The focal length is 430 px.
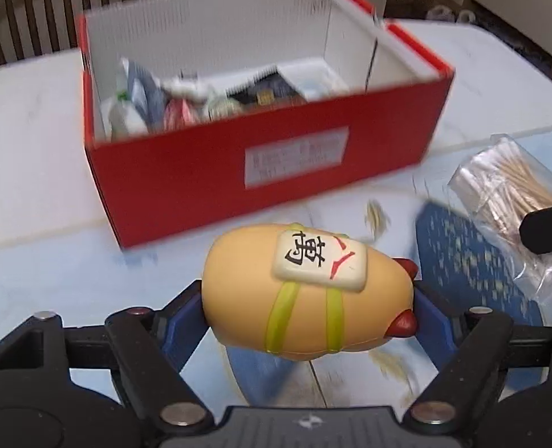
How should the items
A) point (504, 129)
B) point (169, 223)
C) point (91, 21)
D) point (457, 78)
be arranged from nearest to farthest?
point (169, 223)
point (91, 21)
point (504, 129)
point (457, 78)

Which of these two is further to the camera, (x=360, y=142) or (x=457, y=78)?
(x=457, y=78)

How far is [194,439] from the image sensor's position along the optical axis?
58mm

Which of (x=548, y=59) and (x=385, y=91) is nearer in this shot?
(x=385, y=91)

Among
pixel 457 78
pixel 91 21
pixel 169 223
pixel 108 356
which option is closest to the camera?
pixel 108 356

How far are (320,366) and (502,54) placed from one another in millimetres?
576

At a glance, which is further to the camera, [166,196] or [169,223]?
[169,223]

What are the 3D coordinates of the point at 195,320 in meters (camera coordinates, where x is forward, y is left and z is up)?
(0.130, 0.025, -0.030)

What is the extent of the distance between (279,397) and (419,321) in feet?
0.512

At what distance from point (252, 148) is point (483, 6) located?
275.4 cm

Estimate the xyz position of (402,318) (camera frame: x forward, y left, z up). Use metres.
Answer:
(0.129, -0.040, -0.031)

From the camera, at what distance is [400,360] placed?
271 millimetres

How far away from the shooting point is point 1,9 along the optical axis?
843mm

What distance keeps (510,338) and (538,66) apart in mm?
2615

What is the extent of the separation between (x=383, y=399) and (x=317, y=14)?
1.338ft

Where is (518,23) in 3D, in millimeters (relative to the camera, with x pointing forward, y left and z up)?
(2025, -1428, 1173)

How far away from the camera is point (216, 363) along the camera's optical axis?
26.8cm

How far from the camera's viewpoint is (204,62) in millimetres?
445

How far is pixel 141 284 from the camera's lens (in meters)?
0.300

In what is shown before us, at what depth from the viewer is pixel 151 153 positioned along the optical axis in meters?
0.250

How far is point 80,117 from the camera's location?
41.4cm

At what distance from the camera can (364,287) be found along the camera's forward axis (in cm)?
12.8

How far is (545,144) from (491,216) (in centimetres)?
34.5
